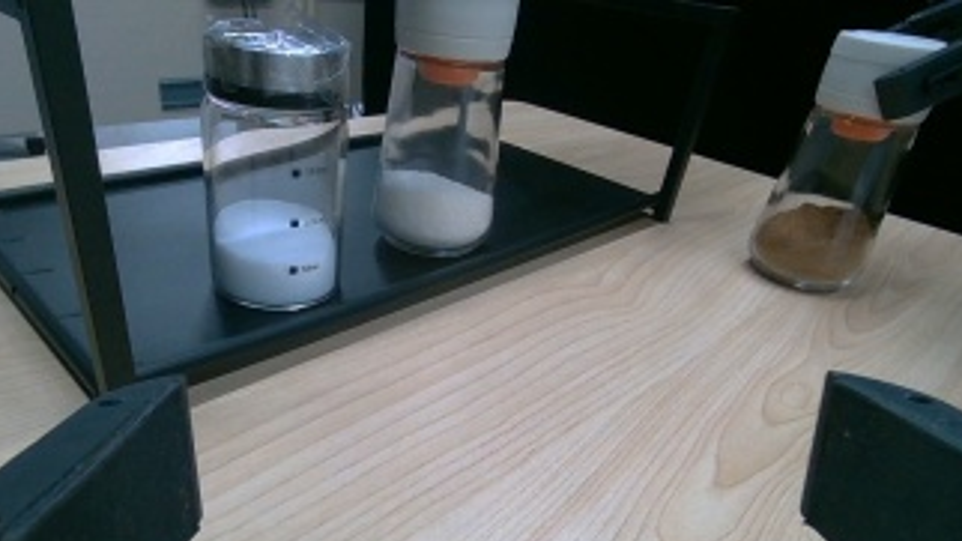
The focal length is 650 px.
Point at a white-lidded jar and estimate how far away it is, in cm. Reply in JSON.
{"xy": [455, 34], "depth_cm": 34.5}
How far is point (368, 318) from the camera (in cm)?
36.7
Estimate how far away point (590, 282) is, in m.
0.45
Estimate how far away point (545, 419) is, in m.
0.31
